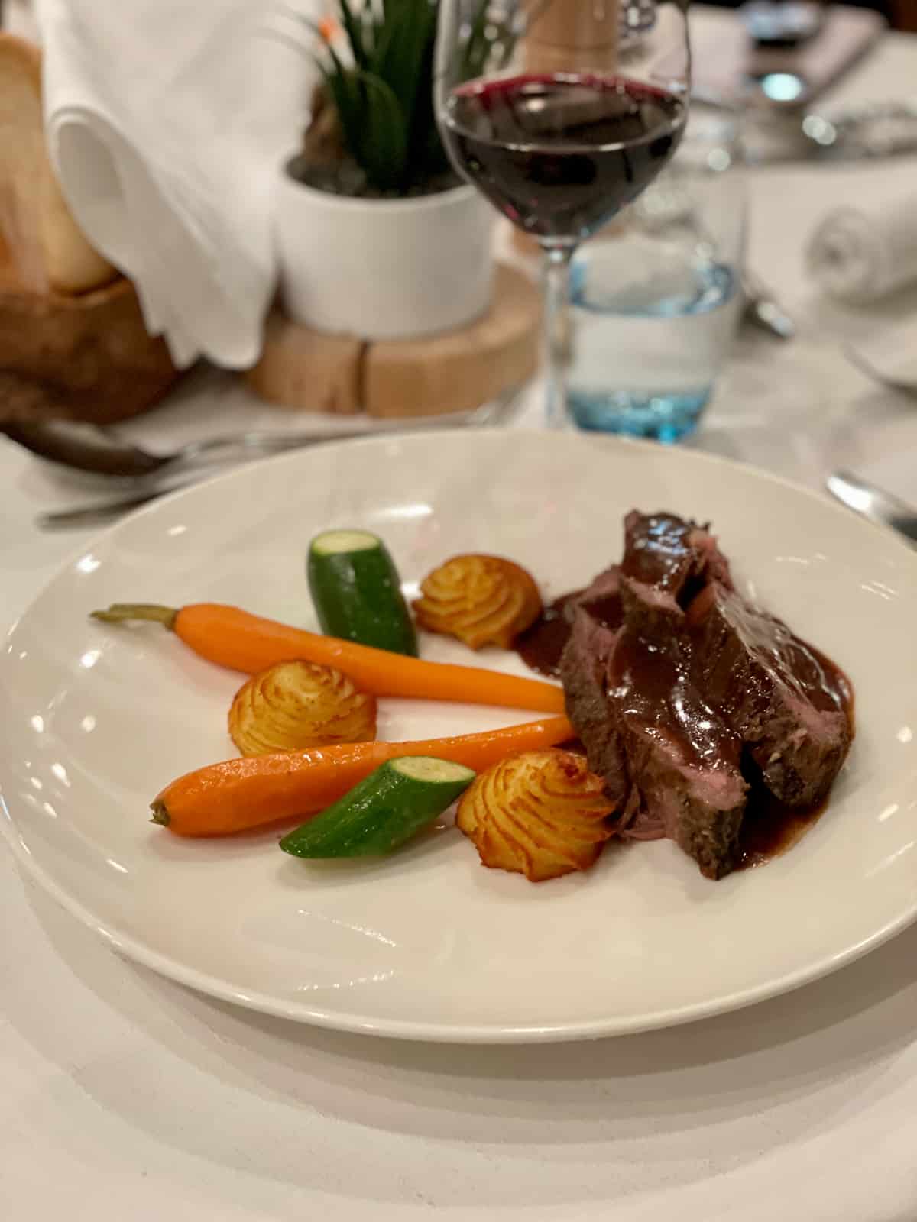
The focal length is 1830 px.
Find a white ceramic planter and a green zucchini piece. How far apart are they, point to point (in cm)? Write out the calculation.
White ceramic planter: pixel (384, 262), depth ≈ 67.8 cm
Green zucchini piece: pixel (383, 809), depth ≈ 46.1 cm
Difference in the image plane ≈ 18.0 cm
Depth difference = 67.8 - 46.1 = 21.7 cm
Total distance = √(difference in the image plane² + depth difference²) = √(18.0² + 21.7²) = 28.2 cm
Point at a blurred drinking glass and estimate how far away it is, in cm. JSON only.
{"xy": [663, 293], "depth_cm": 66.1}
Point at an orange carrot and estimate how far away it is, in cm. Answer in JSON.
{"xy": [348, 657], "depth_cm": 53.0}
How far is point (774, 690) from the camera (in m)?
0.471
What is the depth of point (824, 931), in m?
0.432
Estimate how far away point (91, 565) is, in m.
0.550
